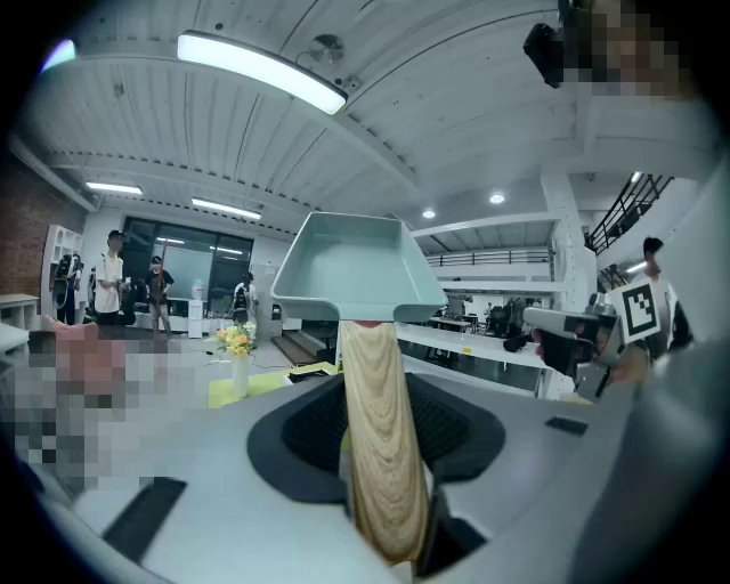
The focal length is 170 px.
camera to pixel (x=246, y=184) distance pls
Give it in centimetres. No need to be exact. The camera is 212 centimetres from pixel (x=246, y=184).
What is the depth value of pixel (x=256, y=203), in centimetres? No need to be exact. Roughly 277 centimetres.
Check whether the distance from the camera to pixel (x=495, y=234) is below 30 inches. Nope.
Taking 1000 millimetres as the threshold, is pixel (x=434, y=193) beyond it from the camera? Yep.
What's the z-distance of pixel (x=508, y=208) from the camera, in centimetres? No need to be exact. I'd estimate 208 centimetres.
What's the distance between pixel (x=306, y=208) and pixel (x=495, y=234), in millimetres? The distance is about 3005 millimetres.
